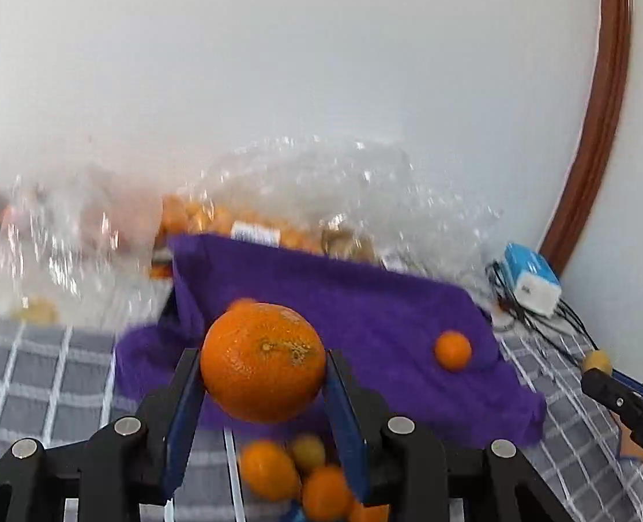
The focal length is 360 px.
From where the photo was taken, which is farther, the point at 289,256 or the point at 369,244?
the point at 369,244

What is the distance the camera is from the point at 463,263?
1.739 feet

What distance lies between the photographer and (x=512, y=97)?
50.6 centimetres

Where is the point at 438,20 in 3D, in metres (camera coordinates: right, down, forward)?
(0.190, -0.353, 0.419)

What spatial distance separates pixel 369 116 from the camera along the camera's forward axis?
1.567 ft

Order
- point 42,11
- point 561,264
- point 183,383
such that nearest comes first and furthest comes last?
point 183,383, point 42,11, point 561,264

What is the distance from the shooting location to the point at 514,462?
63mm

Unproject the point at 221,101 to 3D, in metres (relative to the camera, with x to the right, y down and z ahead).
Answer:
(-0.125, -0.211, 0.420)

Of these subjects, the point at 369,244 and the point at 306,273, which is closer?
the point at 306,273

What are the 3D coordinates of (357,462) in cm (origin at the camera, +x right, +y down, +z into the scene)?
(1.0, 4.6, 7.2)

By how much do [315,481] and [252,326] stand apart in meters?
0.138

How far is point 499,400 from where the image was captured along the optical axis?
29.3cm

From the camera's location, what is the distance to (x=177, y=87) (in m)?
0.394

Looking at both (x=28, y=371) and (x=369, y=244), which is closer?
(x=28, y=371)

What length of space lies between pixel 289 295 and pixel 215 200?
0.151 meters

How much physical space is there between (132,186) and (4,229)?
16.0 cm

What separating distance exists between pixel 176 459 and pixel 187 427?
12mm

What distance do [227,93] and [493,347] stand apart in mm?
441

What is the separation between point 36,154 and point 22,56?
0.154 m

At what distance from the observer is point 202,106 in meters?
0.416

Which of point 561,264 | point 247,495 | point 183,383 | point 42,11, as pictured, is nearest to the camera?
point 183,383

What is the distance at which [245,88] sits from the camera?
41.9 cm

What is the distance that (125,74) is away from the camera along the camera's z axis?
0.364 metres
